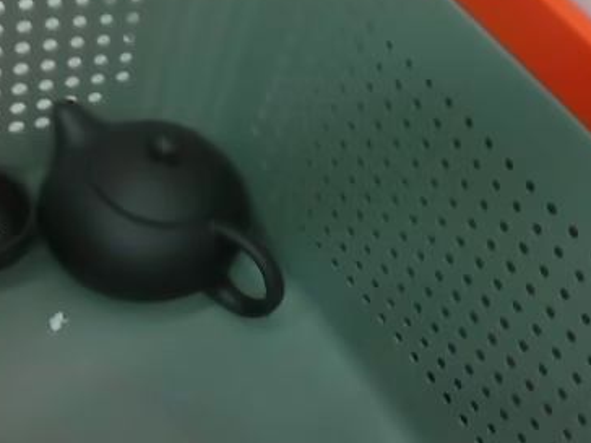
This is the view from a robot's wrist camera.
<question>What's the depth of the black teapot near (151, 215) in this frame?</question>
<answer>~37.2 centimeters</answer>
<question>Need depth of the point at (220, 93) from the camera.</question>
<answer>~39.9 centimeters</answer>
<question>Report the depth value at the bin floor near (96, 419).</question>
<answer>~35.9 centimeters</answer>
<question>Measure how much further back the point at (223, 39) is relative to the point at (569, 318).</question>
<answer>~7.9 centimeters</answer>
